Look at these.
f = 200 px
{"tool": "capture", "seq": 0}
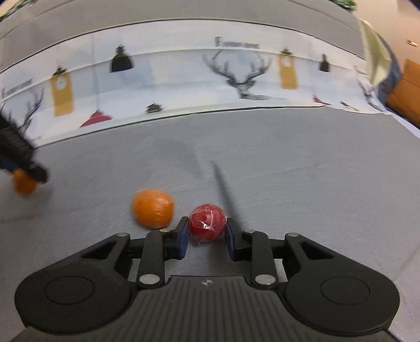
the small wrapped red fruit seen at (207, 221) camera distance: 12.8 cm.
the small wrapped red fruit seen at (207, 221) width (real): 2.5 cm.
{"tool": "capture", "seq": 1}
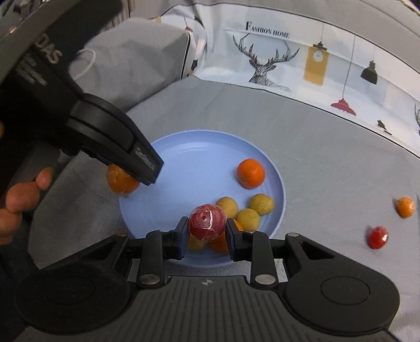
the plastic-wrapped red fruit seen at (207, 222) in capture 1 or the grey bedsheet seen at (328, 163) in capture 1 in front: The plastic-wrapped red fruit.
